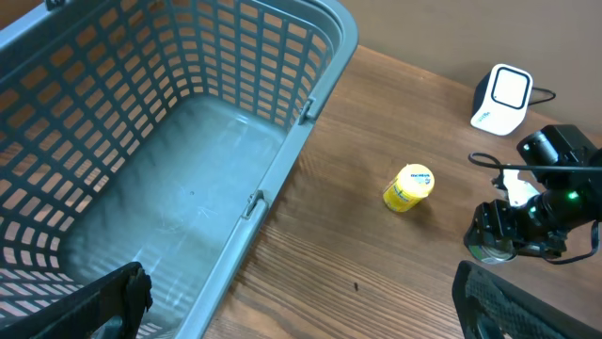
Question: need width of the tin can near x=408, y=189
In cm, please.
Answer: 5.2

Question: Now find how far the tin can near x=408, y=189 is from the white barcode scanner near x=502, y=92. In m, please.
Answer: 0.347

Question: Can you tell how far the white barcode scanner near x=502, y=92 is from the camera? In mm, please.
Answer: 628

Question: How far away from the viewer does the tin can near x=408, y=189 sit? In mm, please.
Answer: 480

